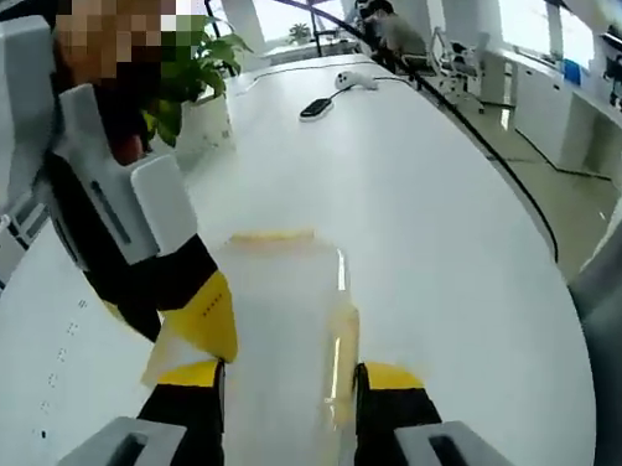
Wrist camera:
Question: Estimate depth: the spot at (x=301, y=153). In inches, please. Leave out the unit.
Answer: 16.6

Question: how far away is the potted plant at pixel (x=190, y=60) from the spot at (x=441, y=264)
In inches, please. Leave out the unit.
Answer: 19.1

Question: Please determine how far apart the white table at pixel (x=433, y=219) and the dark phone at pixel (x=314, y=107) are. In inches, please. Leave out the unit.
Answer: 16.3

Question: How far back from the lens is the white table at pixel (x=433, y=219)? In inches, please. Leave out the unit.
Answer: 10.5

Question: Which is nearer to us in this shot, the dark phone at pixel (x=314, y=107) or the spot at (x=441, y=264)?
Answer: spot at (x=441, y=264)

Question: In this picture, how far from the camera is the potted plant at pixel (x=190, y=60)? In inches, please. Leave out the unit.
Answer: 13.8

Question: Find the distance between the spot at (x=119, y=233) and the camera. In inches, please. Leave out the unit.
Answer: 2.8

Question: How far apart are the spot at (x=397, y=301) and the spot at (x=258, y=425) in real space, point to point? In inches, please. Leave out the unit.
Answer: 5.8

